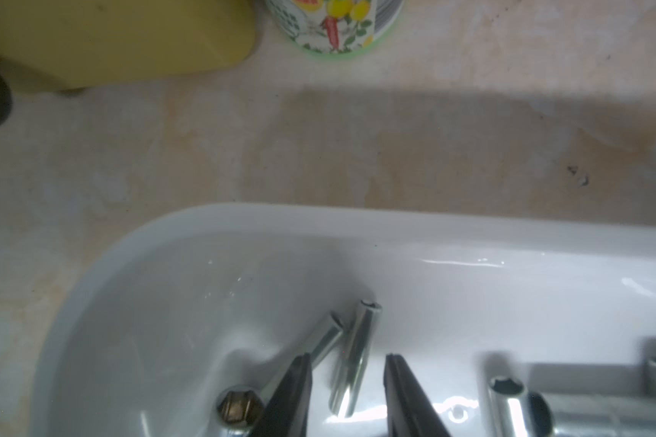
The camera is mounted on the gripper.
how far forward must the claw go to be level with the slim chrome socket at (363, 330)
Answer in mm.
17
